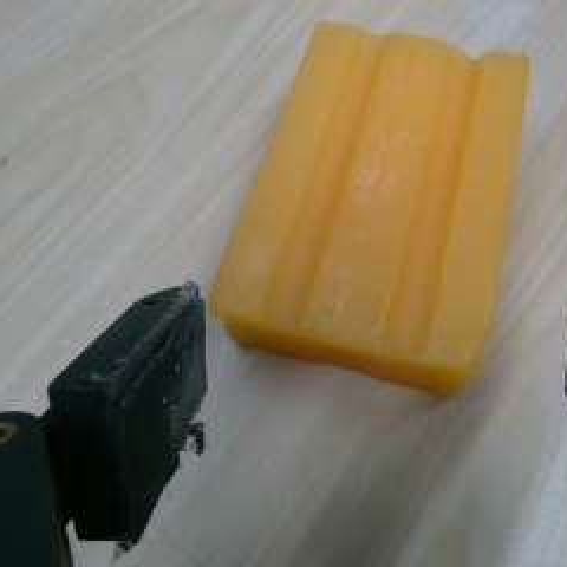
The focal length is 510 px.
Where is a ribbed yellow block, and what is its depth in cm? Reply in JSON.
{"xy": [357, 279], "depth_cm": 13.0}
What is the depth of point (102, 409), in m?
0.06
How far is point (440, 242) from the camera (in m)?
0.13
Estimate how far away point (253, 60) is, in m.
0.20
